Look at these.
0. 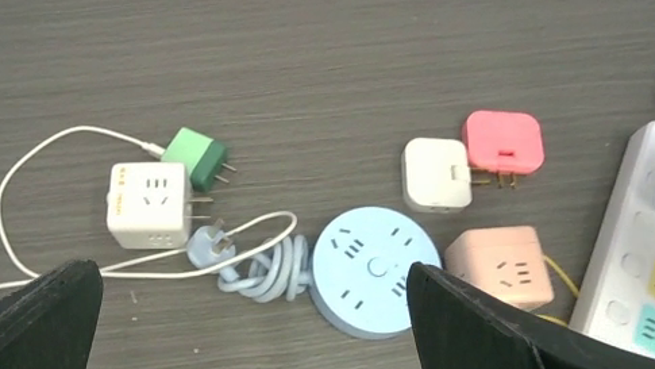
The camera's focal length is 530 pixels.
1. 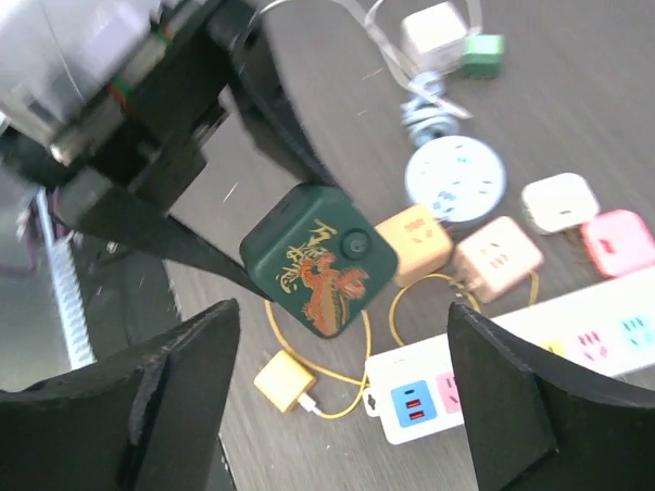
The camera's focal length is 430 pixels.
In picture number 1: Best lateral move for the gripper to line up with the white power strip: right.
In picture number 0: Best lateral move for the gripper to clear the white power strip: left.
